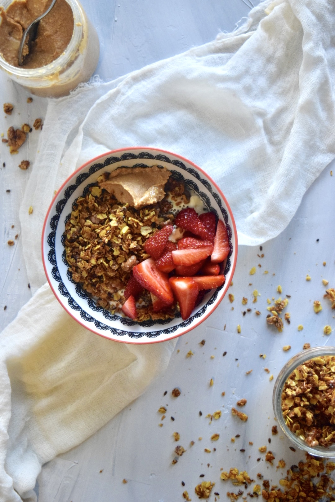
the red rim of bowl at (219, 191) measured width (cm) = 15.2
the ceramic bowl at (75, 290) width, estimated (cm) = 15.6
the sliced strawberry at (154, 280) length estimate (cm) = 4.0
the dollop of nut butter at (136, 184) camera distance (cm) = 52.8
